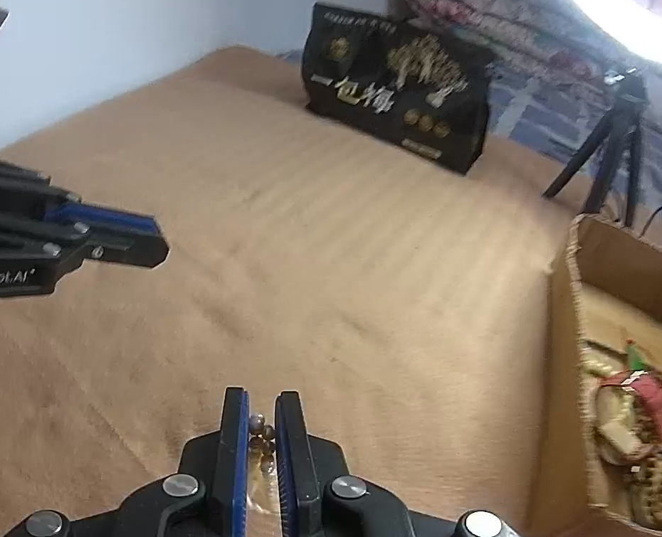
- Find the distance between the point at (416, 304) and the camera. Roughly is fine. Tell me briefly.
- The camera sees the point at (416, 304) at a depth of 32 centimeters.
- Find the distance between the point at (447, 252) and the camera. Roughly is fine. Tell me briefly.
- The camera sees the point at (447, 252) at a depth of 37 centimeters.
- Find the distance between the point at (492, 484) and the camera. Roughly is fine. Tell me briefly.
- The camera sees the point at (492, 484) at a depth of 22 centimeters.
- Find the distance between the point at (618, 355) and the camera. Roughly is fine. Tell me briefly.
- The camera sees the point at (618, 355) at a depth of 30 centimeters.
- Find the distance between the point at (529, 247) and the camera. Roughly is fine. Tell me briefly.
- The camera sees the point at (529, 247) at a depth of 39 centimeters.
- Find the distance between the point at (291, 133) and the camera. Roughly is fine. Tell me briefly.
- The camera sees the point at (291, 133) at a depth of 50 centimeters.
